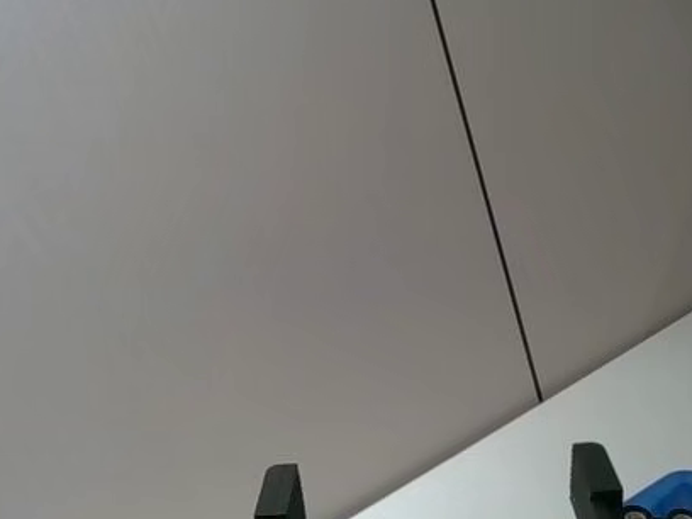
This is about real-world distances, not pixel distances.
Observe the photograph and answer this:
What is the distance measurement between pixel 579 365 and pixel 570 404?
0.172ft

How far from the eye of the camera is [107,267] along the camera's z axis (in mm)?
453

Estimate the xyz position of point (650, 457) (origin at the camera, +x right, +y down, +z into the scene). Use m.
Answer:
(0.228, 0.149, 0.481)

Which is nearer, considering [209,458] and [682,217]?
[209,458]

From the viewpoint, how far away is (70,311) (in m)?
0.45

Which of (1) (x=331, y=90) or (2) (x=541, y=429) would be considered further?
(2) (x=541, y=429)

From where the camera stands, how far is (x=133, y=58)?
1.440ft

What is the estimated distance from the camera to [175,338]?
0.48 meters

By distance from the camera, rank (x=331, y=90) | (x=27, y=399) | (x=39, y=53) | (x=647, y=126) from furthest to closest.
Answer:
(x=647, y=126), (x=331, y=90), (x=27, y=399), (x=39, y=53)

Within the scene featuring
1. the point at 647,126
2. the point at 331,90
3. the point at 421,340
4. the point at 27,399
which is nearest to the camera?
the point at 27,399

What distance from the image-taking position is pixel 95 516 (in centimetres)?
47.6

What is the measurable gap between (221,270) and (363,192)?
0.12 meters

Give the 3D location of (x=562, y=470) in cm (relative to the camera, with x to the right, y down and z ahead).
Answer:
(16.7, 16.3, 50.1)

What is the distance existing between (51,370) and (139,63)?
0.21m

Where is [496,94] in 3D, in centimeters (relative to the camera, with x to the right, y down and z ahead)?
(12.3, -13.6, 53.7)

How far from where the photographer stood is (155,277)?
465 mm

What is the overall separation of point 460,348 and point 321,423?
0.13 metres

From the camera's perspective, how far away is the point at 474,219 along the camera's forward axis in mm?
548

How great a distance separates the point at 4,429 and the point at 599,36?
54.7 centimetres

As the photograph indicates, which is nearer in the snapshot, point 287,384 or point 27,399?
point 27,399

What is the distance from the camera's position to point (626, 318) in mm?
628

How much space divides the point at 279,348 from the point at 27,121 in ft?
0.73

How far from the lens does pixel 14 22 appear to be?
414mm
